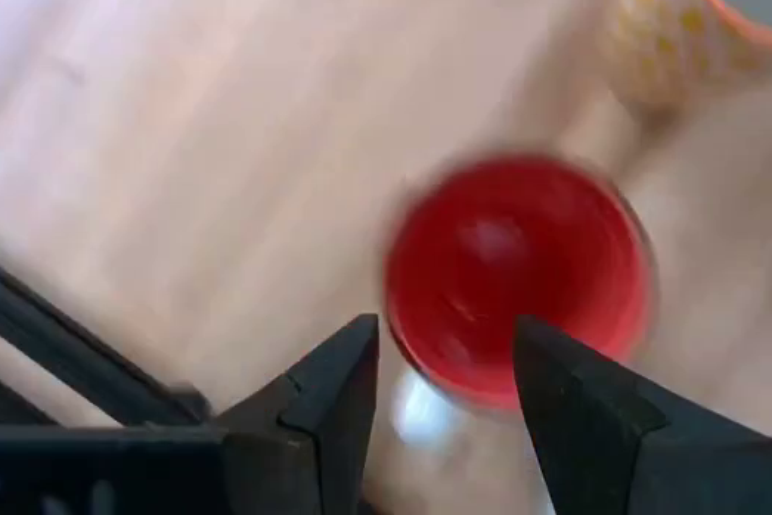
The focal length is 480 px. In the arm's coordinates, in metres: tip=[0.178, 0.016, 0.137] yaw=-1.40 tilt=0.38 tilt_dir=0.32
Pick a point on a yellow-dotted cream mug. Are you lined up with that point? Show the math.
Yellow-dotted cream mug: at (698, 36)
Where the gripper would land: (445, 297)
Error right in the image ≈ 0.087 m
Error up in the image ≈ 0.096 m
Image right, in the arm's axes = (cos(yaw), sin(yaw)) = (cos(-1.40), sin(-1.40)) = (0.170, -0.985)
Image up, in the arm's axes = (-sin(yaw), cos(yaw)) = (0.985, 0.170)
Move = error right · image right + error up · image up = 0.087 · (0.170, -0.985) + 0.096 · (0.985, 0.170) = (0.109, -0.069) m
Target = tip + move = (0.178, 0.016) + (0.109, -0.069) = (0.287, -0.053) m
Distance to move = √(0.109² + (-0.069)²) = 0.129 m
Lined up (within 0.02 m)? 0.129 ≥ 0.02, so no
